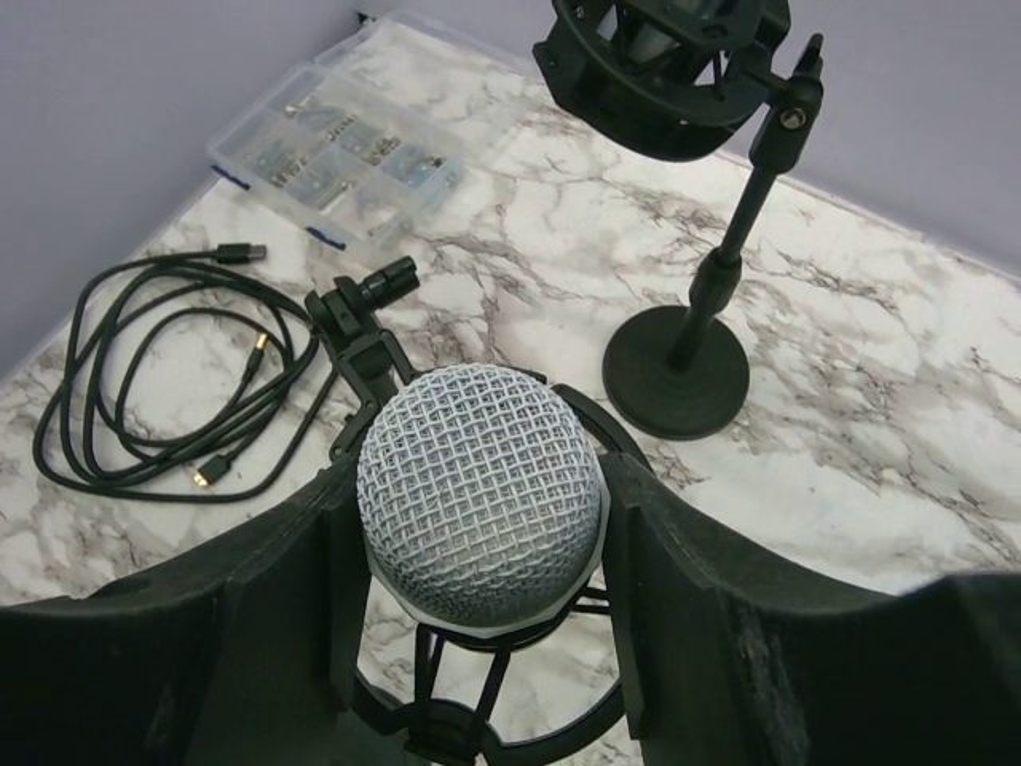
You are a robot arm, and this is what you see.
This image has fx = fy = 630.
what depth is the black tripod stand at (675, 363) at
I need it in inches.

18.1 inches or so.

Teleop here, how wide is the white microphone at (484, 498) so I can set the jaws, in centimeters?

I'd estimate 4.3 centimeters.

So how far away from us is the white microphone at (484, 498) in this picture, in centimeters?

9.9 centimeters or so.

